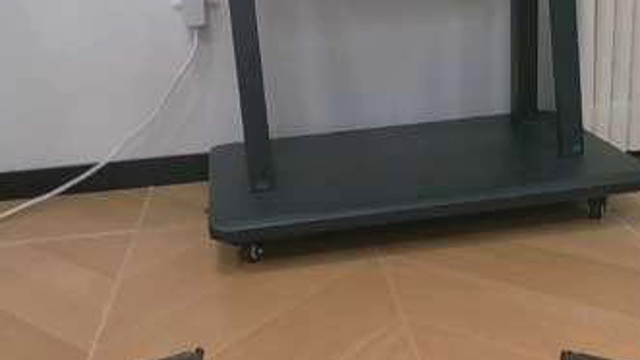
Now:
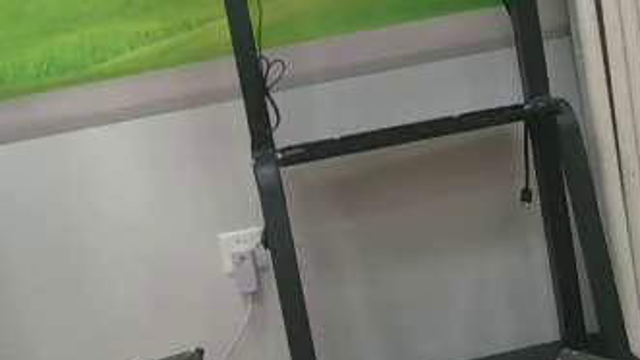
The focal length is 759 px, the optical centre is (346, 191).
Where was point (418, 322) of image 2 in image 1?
[370, 79]
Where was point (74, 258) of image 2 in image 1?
out of view
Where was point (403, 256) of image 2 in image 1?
[361, 7]
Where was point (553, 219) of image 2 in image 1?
out of view
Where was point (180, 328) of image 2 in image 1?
[121, 59]
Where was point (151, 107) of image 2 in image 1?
out of view
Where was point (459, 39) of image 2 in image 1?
out of view
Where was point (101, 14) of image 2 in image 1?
out of view
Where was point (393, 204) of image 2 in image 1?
out of view
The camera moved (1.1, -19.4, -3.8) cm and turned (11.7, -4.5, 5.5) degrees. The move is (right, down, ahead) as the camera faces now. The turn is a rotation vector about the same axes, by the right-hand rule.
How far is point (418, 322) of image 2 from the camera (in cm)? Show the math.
In image 1: (370, 79)
Lens distortion: small
With the camera's turn undone = (370, 79) rotated by (-11.7, 4.5, -5.5) degrees = (426, 230)
Parallax in y = 230 - 322 = -92 px
Pixels from centre = 230 - 191 = 39 px
Depth = (focal length * move down - pixels from centre * move ahead) / parallax = (759 * (-19.4) - 39 * (-3.8)) / (-92) = (-14724.6 - (-148.2)) / (-92) = -14576.4 / (-92) = 158.4 cm
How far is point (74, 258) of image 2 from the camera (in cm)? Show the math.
In image 1: out of view, so can't triangulate
Estimated depth: about 152.3 cm
